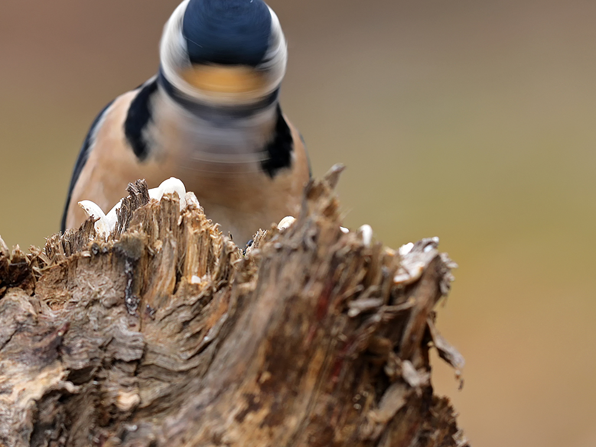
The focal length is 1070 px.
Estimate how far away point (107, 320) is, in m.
0.20
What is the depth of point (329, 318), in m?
0.18
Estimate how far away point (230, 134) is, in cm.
27.8
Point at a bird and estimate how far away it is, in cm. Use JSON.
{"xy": [204, 120], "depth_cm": 27.4}
